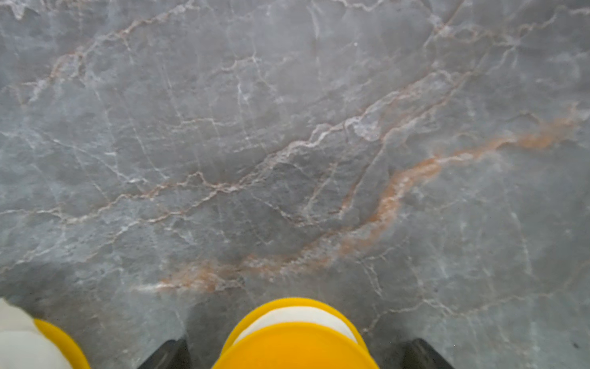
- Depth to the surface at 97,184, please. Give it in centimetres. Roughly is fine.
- 10 centimetres.
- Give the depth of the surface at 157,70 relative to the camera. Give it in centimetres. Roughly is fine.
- 11 centimetres.
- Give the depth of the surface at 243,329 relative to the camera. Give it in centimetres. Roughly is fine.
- 9 centimetres.
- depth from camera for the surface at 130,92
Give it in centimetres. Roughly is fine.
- 11 centimetres.
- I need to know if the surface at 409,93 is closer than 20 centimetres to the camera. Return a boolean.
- True
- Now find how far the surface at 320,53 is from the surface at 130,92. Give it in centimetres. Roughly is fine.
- 8 centimetres.
